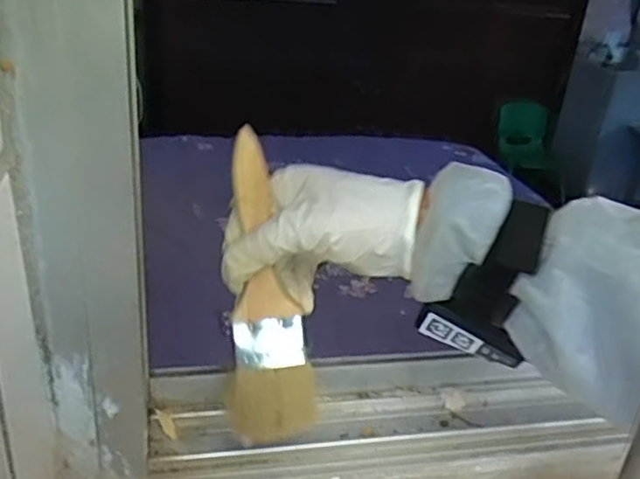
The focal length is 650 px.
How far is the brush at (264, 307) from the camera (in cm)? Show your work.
Edges: (246, 123), (270, 442)
Actual size parallel to the image plane ~ 19.2 cm
Size in the image = sqrt((270 - 246)**2 + (442 - 123)**2) = 320 px
Distance = focal length * actual size / size in the image = 650 * 19.2 / 320 = 39.0 cm
